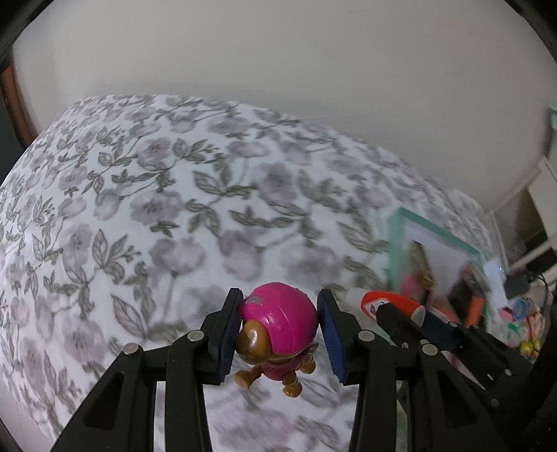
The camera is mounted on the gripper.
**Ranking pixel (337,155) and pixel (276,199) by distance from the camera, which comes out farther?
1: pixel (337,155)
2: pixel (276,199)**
1: pixel (337,155)

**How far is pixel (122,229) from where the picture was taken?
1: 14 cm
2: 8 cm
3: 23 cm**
3: 23 cm

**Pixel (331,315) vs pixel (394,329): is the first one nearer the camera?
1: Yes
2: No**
1: Yes

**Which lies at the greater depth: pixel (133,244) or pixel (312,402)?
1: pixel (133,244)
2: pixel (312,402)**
1: pixel (133,244)

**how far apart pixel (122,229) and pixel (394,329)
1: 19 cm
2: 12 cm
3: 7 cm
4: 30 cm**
4: 30 cm

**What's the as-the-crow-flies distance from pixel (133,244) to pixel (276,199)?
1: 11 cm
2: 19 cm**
2: 19 cm

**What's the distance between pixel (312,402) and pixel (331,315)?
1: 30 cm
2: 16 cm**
2: 16 cm

